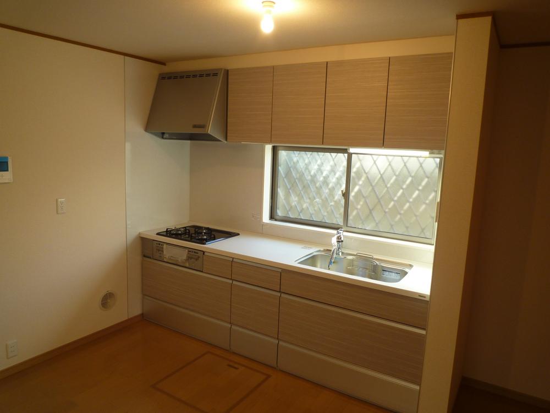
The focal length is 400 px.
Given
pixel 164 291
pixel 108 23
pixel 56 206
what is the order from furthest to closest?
1. pixel 164 291
2. pixel 56 206
3. pixel 108 23

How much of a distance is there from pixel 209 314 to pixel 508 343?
221 centimetres

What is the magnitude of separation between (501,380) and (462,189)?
163 centimetres

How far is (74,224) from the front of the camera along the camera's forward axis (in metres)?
3.10

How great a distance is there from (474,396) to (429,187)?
1.50 m

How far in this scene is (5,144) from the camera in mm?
2641

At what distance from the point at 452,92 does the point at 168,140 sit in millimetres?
2570

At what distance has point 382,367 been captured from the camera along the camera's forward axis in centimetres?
252

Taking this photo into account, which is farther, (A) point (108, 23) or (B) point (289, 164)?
(B) point (289, 164)

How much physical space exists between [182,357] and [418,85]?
2.61 metres

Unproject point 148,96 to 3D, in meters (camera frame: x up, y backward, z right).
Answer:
(0.98, -3.58, -1.13)

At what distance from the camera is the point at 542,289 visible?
2625 millimetres

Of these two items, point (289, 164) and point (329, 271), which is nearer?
point (329, 271)

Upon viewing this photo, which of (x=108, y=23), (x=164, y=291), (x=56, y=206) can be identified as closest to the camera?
(x=108, y=23)

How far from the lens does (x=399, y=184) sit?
3.07 m

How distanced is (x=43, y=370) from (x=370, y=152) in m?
2.92

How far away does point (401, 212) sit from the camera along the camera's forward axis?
3.09m

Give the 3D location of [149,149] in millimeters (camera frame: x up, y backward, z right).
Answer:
(517, -3625, -1136)

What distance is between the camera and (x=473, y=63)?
203 centimetres

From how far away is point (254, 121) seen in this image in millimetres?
3232

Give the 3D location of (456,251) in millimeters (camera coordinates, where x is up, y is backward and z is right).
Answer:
(-245, -2152, 977)

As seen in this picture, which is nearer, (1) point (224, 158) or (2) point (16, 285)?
(2) point (16, 285)

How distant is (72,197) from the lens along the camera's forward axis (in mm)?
3059
